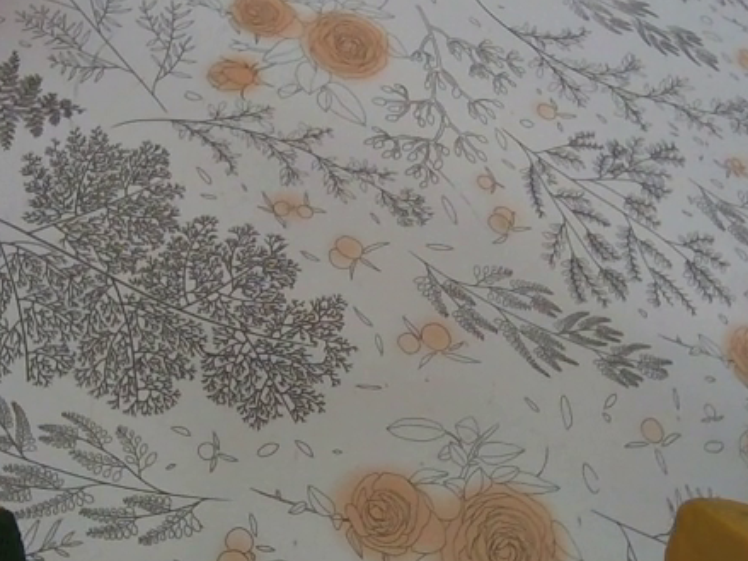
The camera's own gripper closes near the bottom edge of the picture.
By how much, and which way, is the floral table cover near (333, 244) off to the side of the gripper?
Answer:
0.2 cm left
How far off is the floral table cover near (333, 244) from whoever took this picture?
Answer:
26.3 cm
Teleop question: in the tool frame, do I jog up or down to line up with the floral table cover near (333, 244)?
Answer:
down
